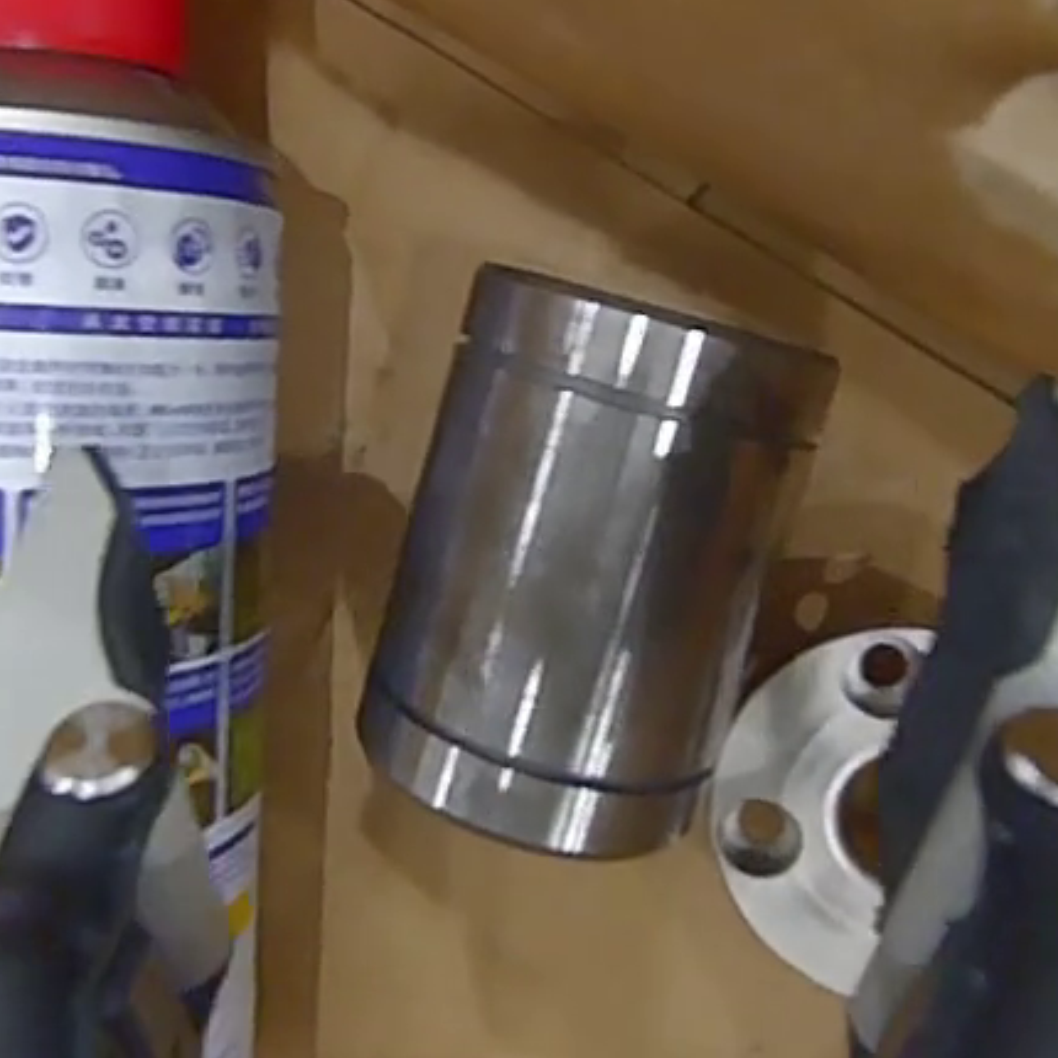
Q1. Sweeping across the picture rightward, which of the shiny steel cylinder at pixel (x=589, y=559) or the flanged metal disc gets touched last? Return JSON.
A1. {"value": "the flanged metal disc"}

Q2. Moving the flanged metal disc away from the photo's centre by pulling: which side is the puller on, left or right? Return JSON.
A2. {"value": "right"}

